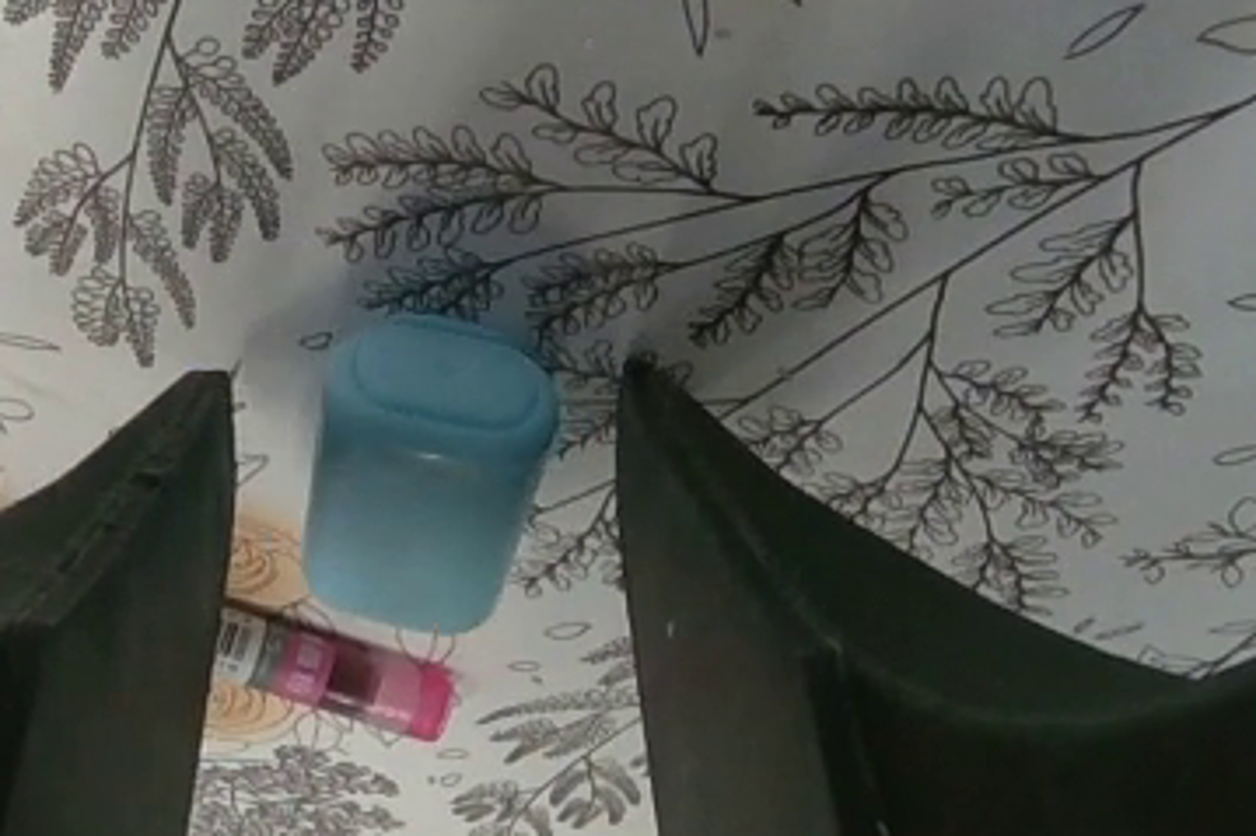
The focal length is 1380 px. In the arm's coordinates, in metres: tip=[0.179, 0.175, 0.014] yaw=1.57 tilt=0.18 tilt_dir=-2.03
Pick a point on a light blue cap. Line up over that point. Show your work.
Light blue cap: at (435, 407)
Going straight down, the gripper lands at: (429, 408)
Offset right in the picture ≈ 0.002 m
Offset up in the picture ≈ 0.011 m
Picture right, in the arm's axes = (cos(yaw), sin(yaw)) = (cos(1.57), sin(1.57)) = (0.001, 1.000)
Picture up, in the arm's axes = (-sin(yaw), cos(yaw)) = (-1.000, 0.001)
Move = offset right × picture right + offset up × picture up = 0.002 × (0.001, 1.000) + 0.011 × (-1.000, 0.001) = (-0.011, 0.002) m
New position = tip + move = (0.179, 0.175) + (-0.011, 0.002) = (0.168, 0.177) m
Length of the move = √((-0.011)² + 0.002²) = 0.011 m
Lined up already (within 0.02 m)? 0.011 < 0.02, so yes
